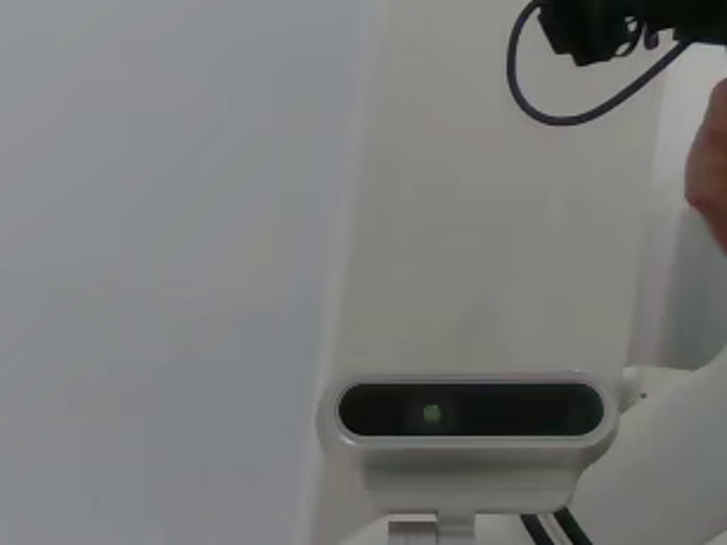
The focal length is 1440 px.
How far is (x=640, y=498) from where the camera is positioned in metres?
0.577

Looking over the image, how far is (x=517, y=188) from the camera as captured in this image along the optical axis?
1.566 metres

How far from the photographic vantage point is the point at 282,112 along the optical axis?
2.713 ft

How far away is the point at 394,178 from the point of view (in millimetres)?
1557

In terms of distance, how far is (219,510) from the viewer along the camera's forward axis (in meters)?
0.812

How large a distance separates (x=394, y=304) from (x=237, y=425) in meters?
0.735

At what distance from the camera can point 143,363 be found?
817 mm

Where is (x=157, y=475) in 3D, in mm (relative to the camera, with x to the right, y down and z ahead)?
(-118, 116, 813)

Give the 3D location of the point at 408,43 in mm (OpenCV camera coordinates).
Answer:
(47, -244, 1583)

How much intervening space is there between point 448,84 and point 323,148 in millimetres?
771

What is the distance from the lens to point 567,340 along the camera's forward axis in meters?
1.557

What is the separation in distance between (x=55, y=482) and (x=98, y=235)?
144mm

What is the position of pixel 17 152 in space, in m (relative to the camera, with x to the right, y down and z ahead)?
(-0.198, -0.069, 0.824)

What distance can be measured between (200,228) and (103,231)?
5.6 cm

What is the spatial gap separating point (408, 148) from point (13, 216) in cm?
78.8

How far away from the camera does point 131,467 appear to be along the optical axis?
81.3 centimetres

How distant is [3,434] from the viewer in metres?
0.814

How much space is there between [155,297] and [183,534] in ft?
0.449
